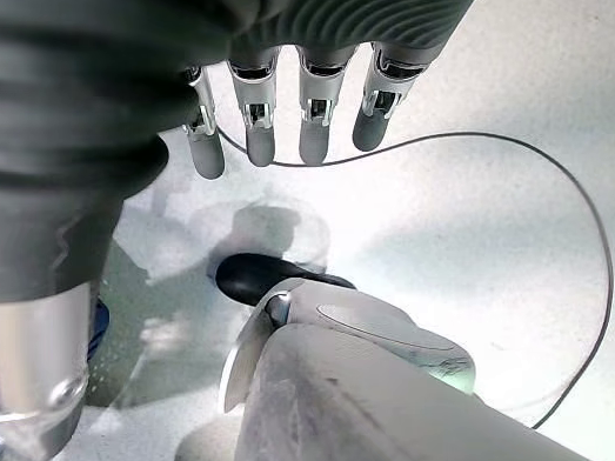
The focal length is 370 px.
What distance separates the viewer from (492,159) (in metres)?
0.562

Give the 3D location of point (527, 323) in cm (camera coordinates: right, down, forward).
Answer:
(31.8, 13.7, 56.7)

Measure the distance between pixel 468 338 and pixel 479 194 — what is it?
0.208m

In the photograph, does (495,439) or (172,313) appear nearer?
(495,439)

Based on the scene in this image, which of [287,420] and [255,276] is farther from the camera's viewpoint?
[255,276]

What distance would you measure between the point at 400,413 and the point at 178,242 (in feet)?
1.544

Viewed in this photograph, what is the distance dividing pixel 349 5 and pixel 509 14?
61.4 centimetres

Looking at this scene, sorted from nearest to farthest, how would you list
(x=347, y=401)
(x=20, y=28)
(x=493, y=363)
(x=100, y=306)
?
(x=20, y=28) → (x=347, y=401) → (x=100, y=306) → (x=493, y=363)

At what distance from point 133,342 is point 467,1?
0.542 m

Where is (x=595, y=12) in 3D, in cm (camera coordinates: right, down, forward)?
(40.5, -30.8, 57.2)

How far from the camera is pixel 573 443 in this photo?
57.0 centimetres

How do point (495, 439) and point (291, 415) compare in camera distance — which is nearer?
point (495, 439)

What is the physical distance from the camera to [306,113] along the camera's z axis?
0.591ft

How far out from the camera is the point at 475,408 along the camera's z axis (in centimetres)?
10.3

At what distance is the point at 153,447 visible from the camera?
51.2 centimetres

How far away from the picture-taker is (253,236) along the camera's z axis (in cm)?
53.6

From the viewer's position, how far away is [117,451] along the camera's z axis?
506 millimetres

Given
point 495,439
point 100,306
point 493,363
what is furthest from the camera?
point 493,363

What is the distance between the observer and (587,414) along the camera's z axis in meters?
0.571

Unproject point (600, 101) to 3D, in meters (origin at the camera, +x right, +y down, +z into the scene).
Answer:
(0.413, -0.181, 0.572)

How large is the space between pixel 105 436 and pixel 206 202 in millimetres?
364

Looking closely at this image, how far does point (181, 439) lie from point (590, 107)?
75.1 centimetres

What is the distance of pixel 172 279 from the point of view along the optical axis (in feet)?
1.699
